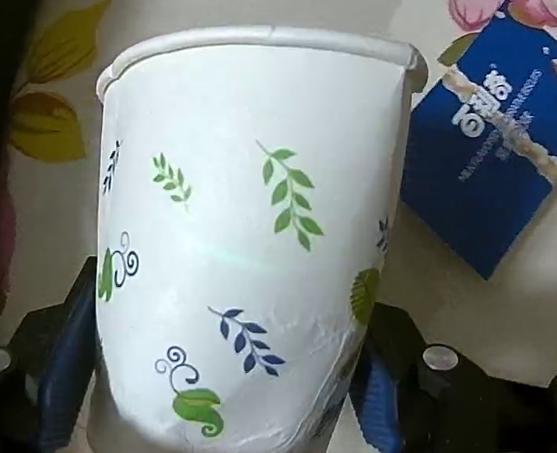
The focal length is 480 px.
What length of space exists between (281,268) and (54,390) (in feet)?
0.145

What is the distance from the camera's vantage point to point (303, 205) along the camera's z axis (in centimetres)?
7.5

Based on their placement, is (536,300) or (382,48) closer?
(382,48)

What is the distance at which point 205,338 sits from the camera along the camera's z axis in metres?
0.076

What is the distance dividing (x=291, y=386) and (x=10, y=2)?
18.7 cm

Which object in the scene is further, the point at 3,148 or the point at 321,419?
the point at 3,148

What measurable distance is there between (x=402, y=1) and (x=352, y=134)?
0.130m

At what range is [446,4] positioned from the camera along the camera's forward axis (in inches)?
6.80

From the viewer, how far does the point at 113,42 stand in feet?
0.572

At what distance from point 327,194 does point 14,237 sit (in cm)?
13.5

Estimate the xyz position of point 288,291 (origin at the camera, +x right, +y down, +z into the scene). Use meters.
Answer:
(0.002, 0.010, 0.076)

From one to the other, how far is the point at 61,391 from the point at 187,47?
0.209ft

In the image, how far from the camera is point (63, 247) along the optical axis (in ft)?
0.521

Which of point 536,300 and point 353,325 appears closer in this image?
point 353,325

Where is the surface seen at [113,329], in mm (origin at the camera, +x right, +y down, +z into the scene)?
(-29, 19, 81)

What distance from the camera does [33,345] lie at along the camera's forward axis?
8.0cm

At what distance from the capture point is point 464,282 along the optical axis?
0.155 meters

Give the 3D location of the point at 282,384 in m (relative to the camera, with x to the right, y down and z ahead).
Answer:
(0.001, 0.027, 0.079)

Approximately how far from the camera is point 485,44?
14.9 centimetres

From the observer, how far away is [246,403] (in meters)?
0.078

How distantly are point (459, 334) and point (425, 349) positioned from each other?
0.246ft
